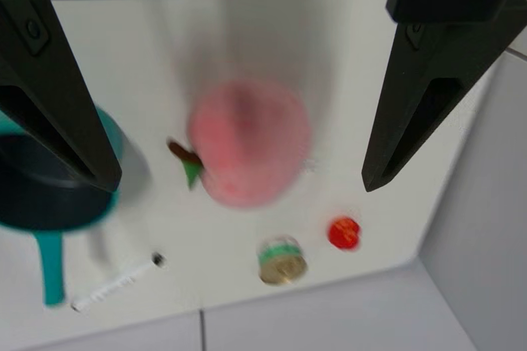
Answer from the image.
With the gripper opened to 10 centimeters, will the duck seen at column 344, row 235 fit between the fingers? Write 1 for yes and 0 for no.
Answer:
1
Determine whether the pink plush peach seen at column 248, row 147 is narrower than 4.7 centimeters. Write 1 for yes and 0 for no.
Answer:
0
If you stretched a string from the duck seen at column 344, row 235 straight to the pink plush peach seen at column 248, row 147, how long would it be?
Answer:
Roughly 25.0 centimeters.
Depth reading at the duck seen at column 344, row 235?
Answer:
Roughly 42.6 centimeters.
